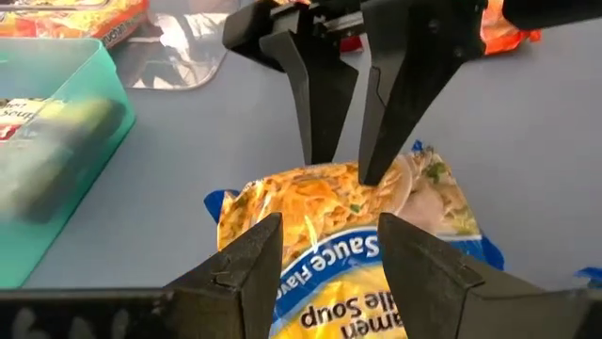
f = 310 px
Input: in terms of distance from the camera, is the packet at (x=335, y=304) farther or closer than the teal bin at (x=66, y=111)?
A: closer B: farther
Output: A
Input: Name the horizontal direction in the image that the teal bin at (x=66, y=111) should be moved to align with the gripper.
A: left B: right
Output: B
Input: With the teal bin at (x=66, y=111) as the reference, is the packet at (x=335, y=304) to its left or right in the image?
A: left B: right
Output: B
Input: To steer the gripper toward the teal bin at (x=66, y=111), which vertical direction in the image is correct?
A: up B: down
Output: A
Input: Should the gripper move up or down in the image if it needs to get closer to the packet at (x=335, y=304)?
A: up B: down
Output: B
